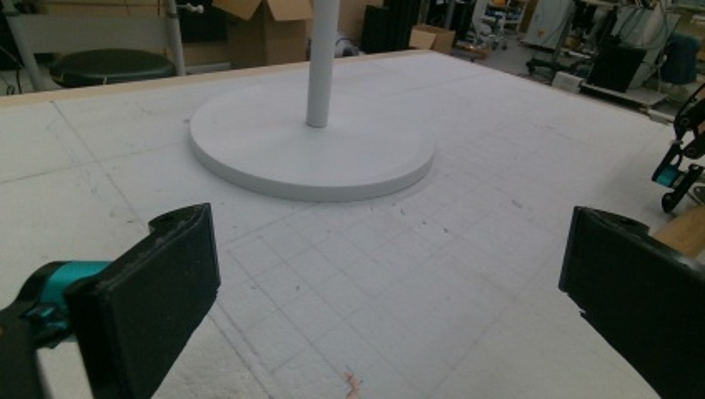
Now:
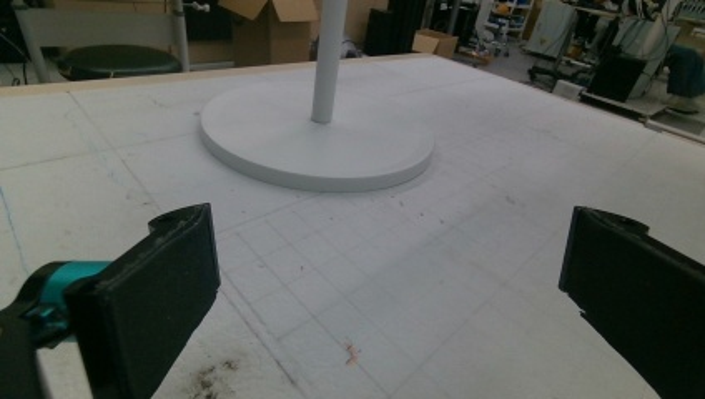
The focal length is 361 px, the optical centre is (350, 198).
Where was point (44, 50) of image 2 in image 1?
[37, 57]
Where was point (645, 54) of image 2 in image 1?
[645, 43]
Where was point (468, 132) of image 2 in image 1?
[469, 131]
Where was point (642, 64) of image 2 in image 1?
[642, 53]
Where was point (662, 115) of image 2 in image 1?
[663, 105]
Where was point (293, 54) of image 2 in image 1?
[289, 53]
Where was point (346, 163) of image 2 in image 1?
[343, 170]
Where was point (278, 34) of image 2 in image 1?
[274, 33]
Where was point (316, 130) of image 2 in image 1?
[312, 135]
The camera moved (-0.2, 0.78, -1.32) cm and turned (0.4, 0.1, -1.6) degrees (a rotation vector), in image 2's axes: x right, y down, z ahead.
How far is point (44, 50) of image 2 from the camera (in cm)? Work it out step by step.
Match in image 1: (37, 57)
Lens distortion: small
Corrected for the turn = (37, 57) rotated by (-0.4, -0.1, 1.6) degrees = (41, 51)
Disparity in x = 41 - 44 = -3 px, too small to triangulate
Depth by eye ≈ 148.7 cm
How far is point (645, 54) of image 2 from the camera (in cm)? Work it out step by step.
Match in image 1: (645, 43)
Lens distortion: small
Corrected for the turn = (645, 43) rotated by (-0.4, -0.1, 1.6) degrees = (647, 54)
Disparity in x = 647 - 645 = 2 px, too small to triangulate
Depth by eye ≈ 277.0 cm
